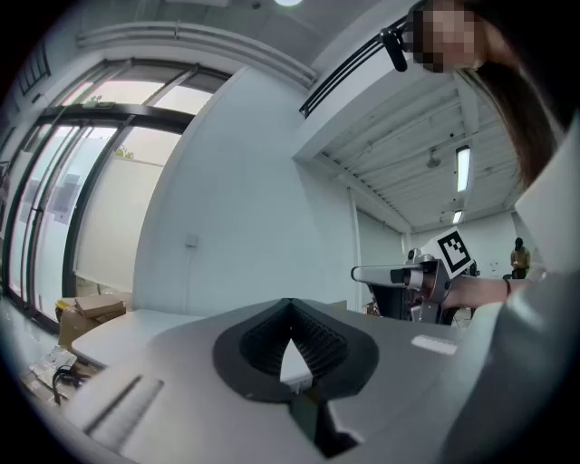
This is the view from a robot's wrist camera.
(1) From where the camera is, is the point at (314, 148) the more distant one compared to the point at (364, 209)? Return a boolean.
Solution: False
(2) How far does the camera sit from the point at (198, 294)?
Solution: ~0.80 meters
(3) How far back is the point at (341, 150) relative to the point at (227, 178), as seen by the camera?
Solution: ~0.73 meters
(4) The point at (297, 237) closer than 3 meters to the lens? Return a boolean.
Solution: True
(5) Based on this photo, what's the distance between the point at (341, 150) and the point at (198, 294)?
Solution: ~2.41 meters
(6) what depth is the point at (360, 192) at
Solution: ~2.35 meters
